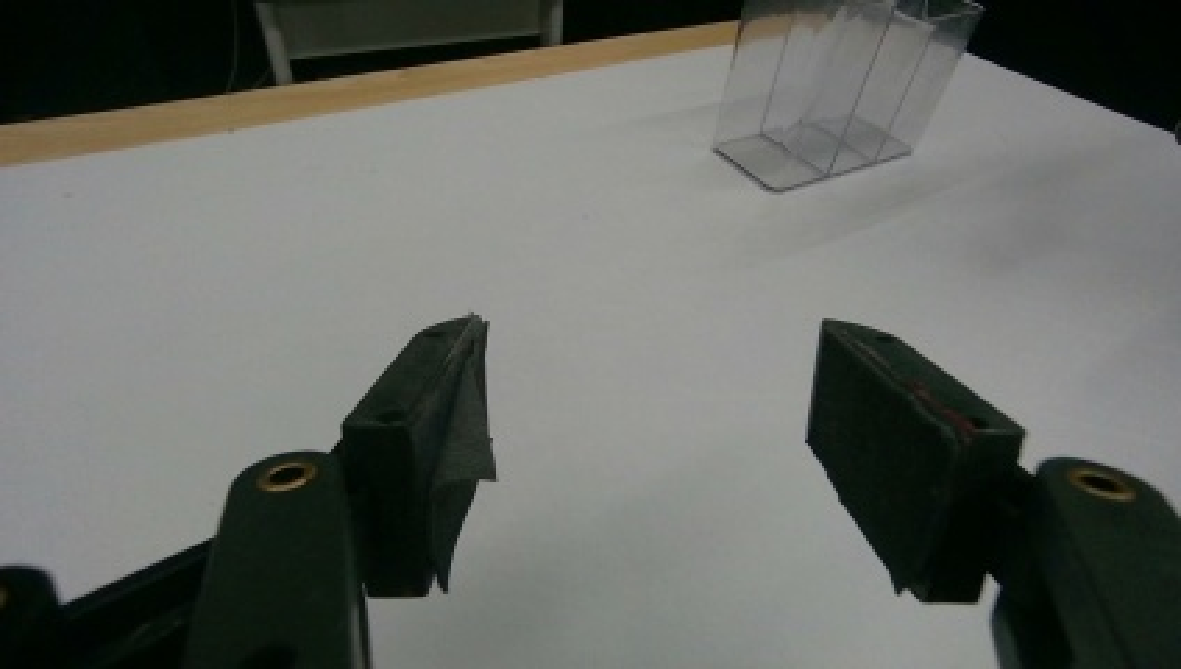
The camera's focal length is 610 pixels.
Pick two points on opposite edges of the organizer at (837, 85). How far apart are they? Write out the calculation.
Physical size: about 13.2 cm
Opposite edges: (722, 96), (940, 96)
Apparent size = 940 - 722 = 218 px
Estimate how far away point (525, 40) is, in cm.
176.4
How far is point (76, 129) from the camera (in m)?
0.362
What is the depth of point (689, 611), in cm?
17.2
